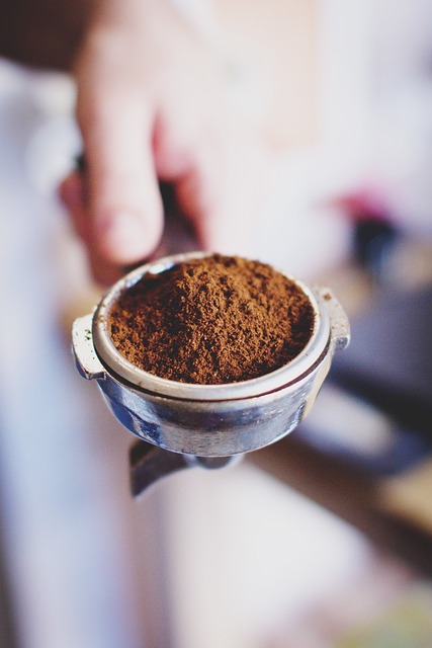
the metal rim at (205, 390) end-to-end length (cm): 6.5
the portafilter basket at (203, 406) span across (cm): 6.3
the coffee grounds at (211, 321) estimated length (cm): 6.2
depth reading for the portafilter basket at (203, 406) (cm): 23.9
